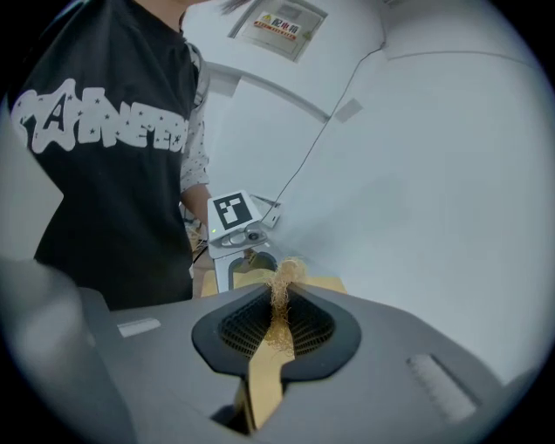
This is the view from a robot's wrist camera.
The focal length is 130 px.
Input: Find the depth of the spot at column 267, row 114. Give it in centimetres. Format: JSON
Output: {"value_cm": 71.9}
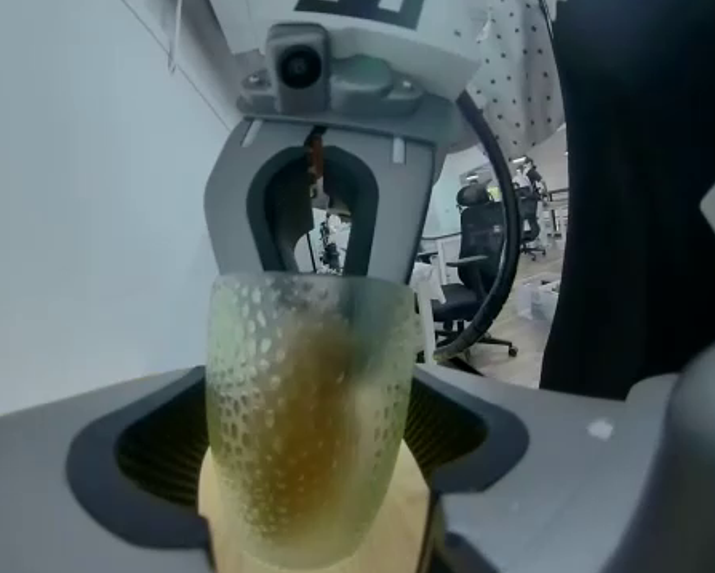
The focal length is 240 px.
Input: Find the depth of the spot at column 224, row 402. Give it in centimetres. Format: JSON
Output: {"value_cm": 7.9}
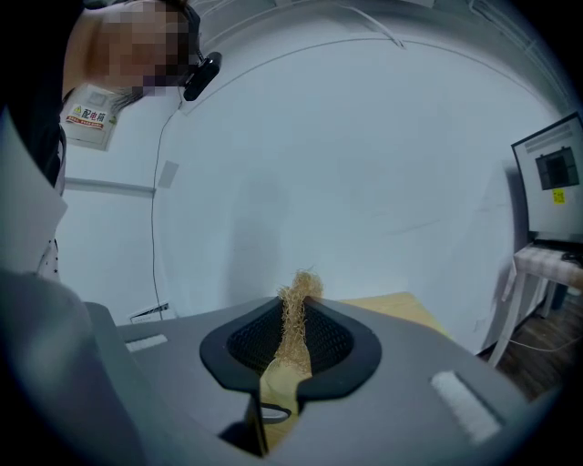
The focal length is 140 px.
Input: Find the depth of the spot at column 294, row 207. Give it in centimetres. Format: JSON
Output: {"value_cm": 52.1}
